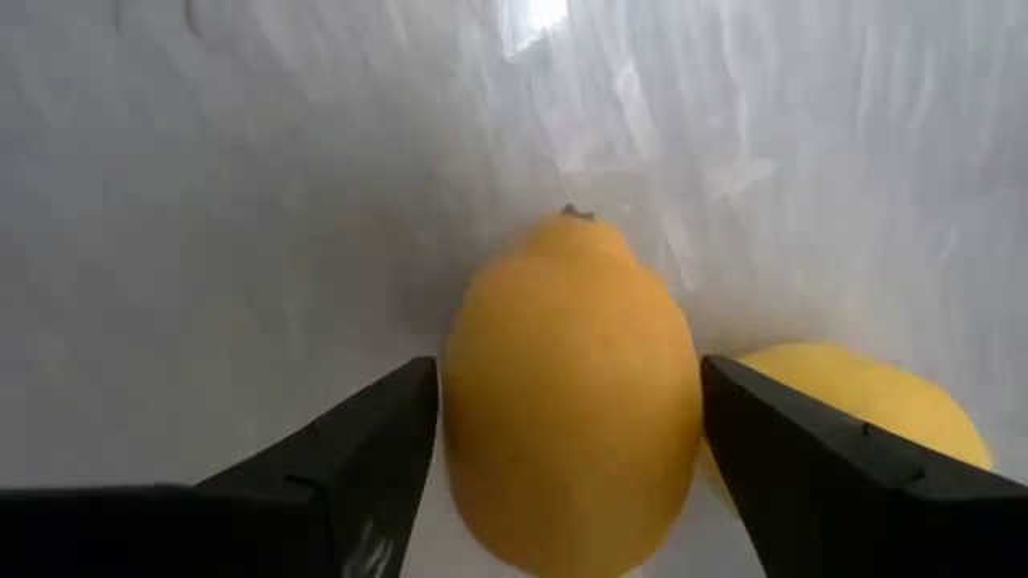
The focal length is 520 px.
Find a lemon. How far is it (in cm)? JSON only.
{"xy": [571, 394], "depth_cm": 8.2}
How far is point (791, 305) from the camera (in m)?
0.134
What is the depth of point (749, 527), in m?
0.087
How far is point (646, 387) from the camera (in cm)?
8.4
